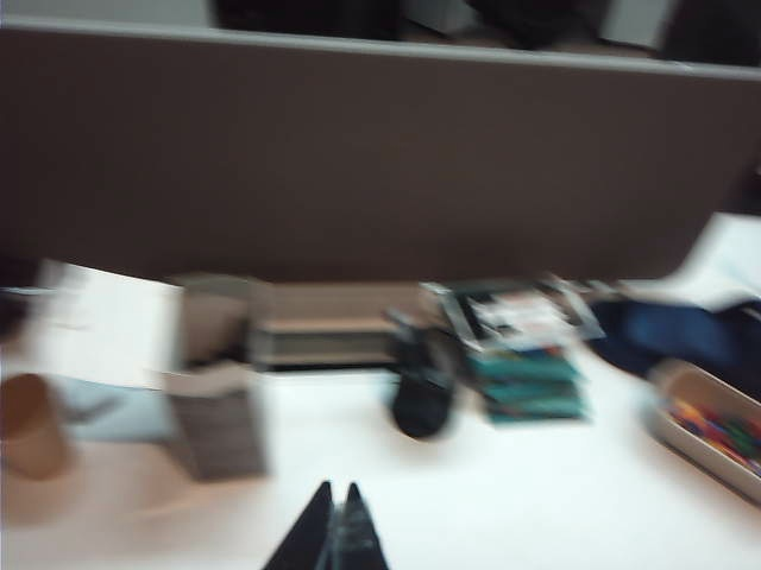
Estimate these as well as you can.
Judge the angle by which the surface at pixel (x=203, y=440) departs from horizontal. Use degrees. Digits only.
88

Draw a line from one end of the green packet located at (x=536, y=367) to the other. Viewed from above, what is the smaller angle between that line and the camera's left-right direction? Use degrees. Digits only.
4

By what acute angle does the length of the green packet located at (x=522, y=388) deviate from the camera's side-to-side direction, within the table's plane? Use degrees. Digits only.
9

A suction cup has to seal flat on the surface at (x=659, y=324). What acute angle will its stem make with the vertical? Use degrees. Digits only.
18

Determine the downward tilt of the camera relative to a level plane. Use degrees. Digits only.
43

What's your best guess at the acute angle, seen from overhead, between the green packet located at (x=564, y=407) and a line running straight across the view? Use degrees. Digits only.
5

